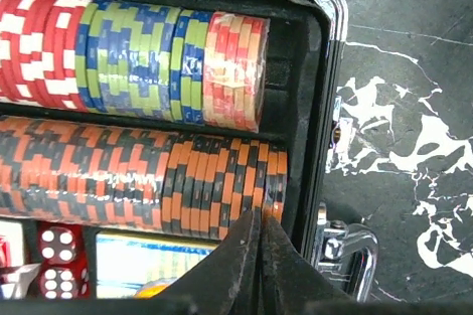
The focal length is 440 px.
What is the depth gap between the gripper fingertips and the black foam-lined case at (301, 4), along the approach direction only?
a) 33.9 cm b) 18.1 cm c) 9.7 cm d) 5.2 cm
d
hmm, the black foam-lined case... left of my hand or right?
a) left b) right
b
